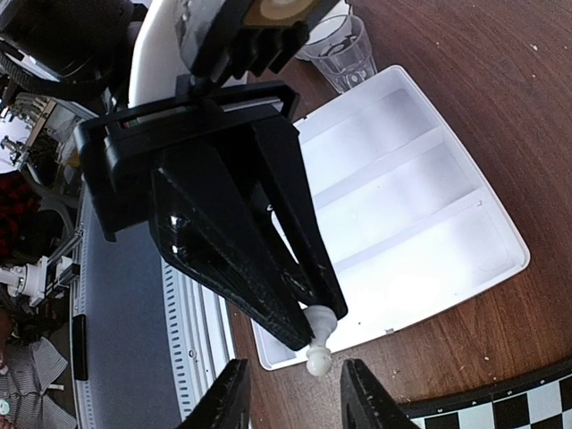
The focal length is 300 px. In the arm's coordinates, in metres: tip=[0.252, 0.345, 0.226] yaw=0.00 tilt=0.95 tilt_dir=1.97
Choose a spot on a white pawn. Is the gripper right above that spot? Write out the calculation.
White pawn: pixel (323, 321)
Spot straight below the gripper: (400, 348)
Offset right in the picture ≈ 0.009 m, ignoring height (the point only appears left of the landing spot because of the viewpoint)
Offset up in the picture ≈ 0.019 m
Picture right, in the arm's axes = (cos(yaw), sin(yaw)) = (cos(0.00), sin(0.00)) = (1.000, 0.000)
Picture up, in the arm's axes = (-sin(yaw), cos(yaw)) = (0.000, 1.000)
Move = offset right × picture right + offset up × picture up = 0.009 × (1.000, 0.000) + 0.019 × (0.000, 1.000) = (0.009, 0.019) m
Goal = tip + move = (0.252, 0.345) + (0.009, 0.019) = (0.261, 0.364) m
Distance to move = √(0.009² + 0.019²) = 0.021 m
Lined up (within 0.02 m)? 0.021 ≥ 0.02, so no
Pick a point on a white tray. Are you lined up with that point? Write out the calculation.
White tray: pixel (420, 234)
Spot straight below the gripper: (400, 348)
Offset right in the picture ≈ 0.033 m
Offset up in the picture ≈ 0.111 m
Picture right, in the arm's axes = (cos(yaw), sin(yaw)) = (cos(0.00), sin(0.00)) = (1.000, 0.000)
Picture up, in the arm's axes = (-sin(yaw), cos(yaw)) = (0.000, 1.000)
Move = offset right × picture right + offset up × picture up = 0.033 × (1.000, 0.000) + 0.111 × (0.000, 1.000) = (0.033, 0.111) m
Goal = tip + move = (0.252, 0.345) + (0.033, 0.111) = (0.285, 0.456) m
Distance to move = √(0.033² + 0.111²) = 0.116 m
Lined up (within 0.02 m)? 0.116 ≥ 0.02, so no
